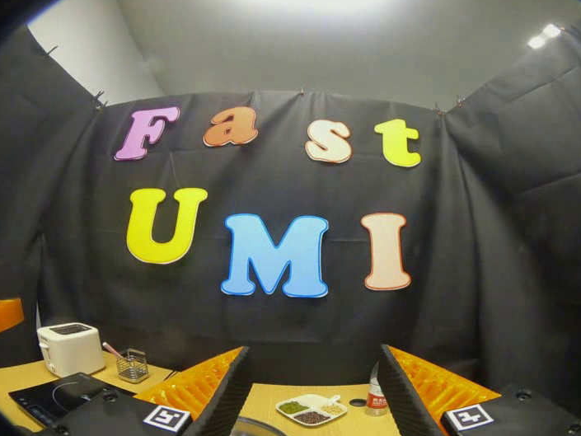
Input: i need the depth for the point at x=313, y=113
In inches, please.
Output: Maybe 44.6in.
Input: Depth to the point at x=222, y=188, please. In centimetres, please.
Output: That's 99.1cm.
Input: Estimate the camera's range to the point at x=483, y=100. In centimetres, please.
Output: Maybe 81.3cm.
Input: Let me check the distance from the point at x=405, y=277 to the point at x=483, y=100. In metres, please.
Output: The distance is about 0.931m.
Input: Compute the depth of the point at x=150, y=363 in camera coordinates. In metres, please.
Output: It's 0.764m away.
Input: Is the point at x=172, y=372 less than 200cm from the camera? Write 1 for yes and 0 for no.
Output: 1
